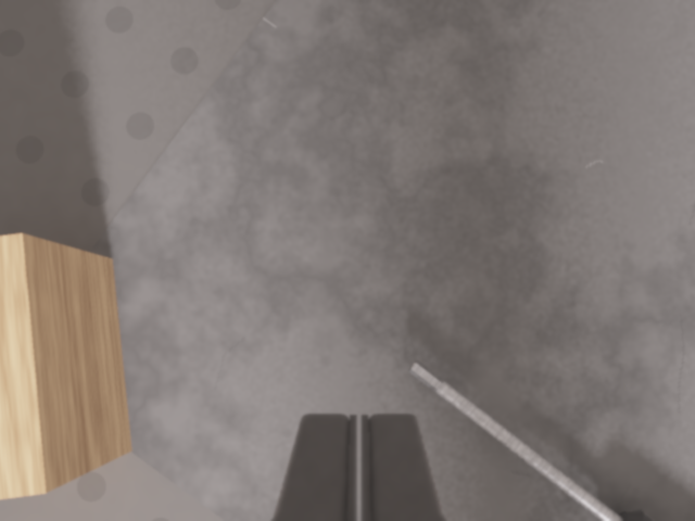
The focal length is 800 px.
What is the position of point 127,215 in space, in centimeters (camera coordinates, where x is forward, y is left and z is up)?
(25.0, 6.8, 1.4)

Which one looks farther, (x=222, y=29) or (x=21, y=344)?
(x=222, y=29)

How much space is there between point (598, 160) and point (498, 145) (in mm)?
31

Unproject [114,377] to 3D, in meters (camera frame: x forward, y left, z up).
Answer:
(0.236, 0.068, -0.034)

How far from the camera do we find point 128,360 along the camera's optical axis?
9.68 inches

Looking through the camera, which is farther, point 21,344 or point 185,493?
point 185,493

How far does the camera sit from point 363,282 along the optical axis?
246 mm

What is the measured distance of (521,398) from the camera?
9.49 inches

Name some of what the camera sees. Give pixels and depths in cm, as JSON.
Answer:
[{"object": "block", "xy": [10, 369], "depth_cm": 18.2}, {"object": "screwdriver", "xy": [521, 448], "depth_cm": 23.0}]

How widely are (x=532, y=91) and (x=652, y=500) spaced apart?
0.130 metres

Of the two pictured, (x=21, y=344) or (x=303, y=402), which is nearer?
(x=21, y=344)

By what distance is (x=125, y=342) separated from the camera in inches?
9.70

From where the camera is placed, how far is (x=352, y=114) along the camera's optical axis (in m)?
0.251

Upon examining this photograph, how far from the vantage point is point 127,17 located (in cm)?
25.6

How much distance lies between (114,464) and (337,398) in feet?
0.230

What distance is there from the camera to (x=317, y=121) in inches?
9.88

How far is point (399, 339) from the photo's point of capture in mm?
244

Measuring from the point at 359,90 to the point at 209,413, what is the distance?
11.0 centimetres
